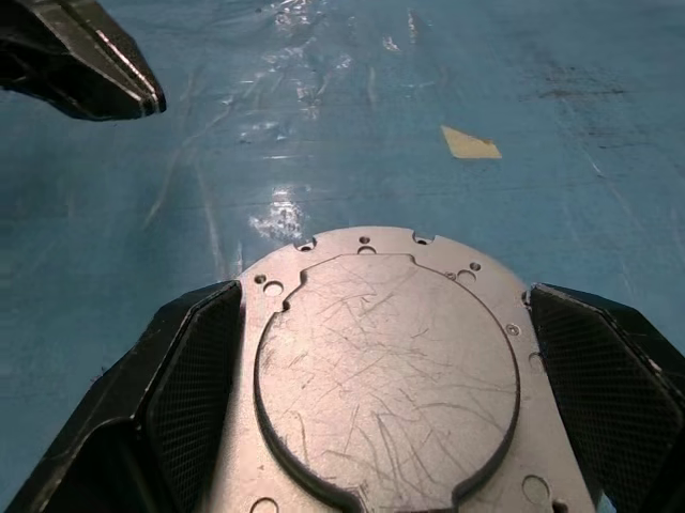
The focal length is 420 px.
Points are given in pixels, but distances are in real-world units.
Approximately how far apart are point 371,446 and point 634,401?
42 millimetres

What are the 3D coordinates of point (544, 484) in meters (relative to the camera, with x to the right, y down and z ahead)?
(0.036, 0.039, 0.072)

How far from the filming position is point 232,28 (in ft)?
1.014

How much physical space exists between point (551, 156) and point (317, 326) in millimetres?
182

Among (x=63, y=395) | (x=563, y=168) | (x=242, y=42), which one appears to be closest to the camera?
(x=63, y=395)

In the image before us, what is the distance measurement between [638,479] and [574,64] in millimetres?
300

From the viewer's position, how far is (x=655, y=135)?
0.232 metres

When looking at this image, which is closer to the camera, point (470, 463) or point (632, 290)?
point (470, 463)

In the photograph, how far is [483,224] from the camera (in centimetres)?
18.2

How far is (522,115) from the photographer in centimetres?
24.0

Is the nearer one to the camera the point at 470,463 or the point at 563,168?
the point at 470,463

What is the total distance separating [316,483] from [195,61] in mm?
279

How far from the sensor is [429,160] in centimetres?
20.9

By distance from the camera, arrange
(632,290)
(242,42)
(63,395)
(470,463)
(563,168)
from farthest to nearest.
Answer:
(242,42), (563,168), (632,290), (63,395), (470,463)

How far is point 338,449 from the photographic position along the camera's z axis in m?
0.071

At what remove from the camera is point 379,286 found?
9.6 centimetres

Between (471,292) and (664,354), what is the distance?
0.038 meters

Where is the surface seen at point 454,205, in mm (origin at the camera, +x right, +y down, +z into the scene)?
(52, -24, 189)

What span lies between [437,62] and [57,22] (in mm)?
237

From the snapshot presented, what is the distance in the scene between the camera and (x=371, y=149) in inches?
8.44

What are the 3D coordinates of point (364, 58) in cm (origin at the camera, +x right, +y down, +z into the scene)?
(1.8, -13.5, 28.1)

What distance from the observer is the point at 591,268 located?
0.167 meters

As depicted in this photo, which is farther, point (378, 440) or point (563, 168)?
point (563, 168)
